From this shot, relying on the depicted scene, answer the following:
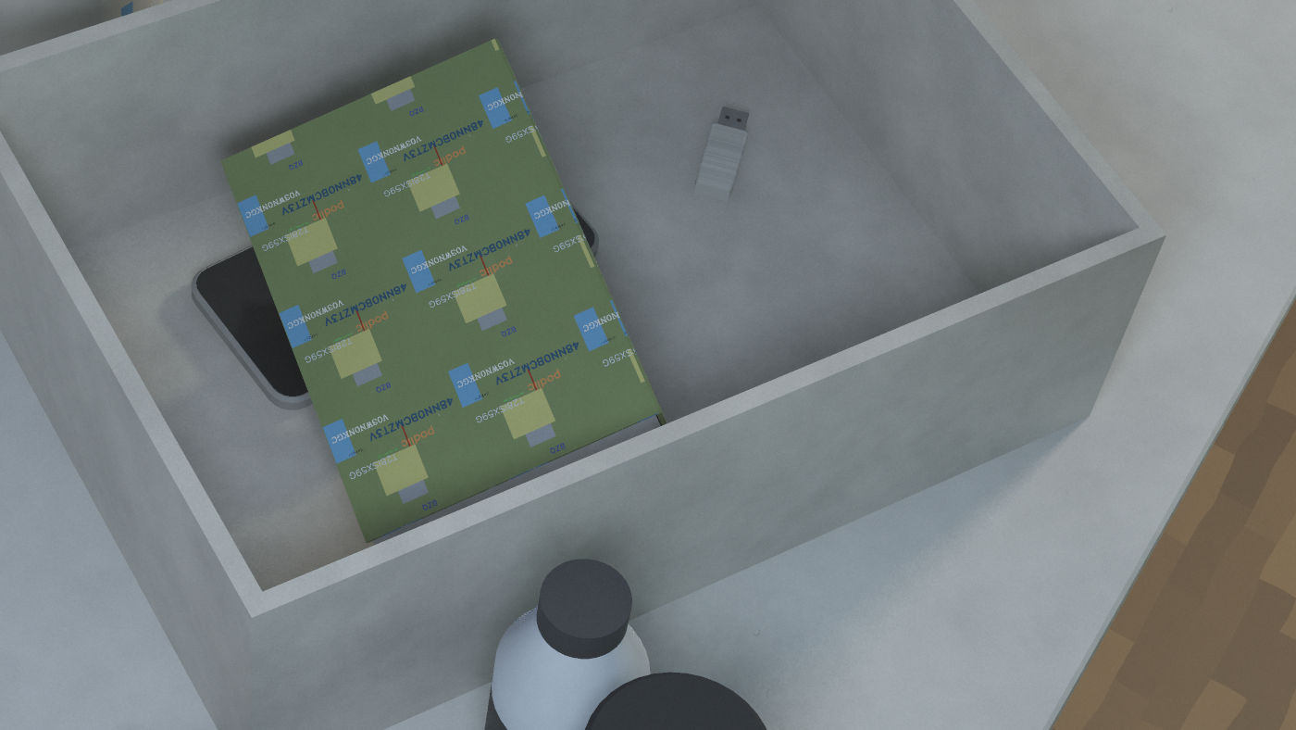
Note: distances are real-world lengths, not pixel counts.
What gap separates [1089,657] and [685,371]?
199 mm

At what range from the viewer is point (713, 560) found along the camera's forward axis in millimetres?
1078

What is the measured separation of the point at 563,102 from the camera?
1.227 meters

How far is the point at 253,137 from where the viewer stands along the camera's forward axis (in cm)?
115.6

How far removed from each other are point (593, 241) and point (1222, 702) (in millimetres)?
1016

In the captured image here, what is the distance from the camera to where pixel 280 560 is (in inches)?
42.28

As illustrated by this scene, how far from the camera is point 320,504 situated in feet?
3.578

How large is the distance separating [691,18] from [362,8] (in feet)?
0.607

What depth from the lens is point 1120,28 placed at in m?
1.298

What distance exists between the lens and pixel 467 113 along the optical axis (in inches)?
42.65

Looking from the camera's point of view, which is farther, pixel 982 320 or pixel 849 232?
pixel 849 232

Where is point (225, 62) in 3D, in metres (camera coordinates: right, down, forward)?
(-0.166, -0.119, 1.111)

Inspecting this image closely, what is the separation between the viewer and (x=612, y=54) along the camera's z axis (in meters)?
1.245

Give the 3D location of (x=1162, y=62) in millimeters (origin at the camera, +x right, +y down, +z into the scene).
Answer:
(235, -138, 1288)

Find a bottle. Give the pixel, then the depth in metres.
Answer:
(566, 651), 0.910 metres

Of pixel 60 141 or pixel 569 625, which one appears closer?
pixel 569 625

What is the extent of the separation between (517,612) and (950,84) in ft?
0.970

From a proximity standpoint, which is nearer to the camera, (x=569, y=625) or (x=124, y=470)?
(x=569, y=625)
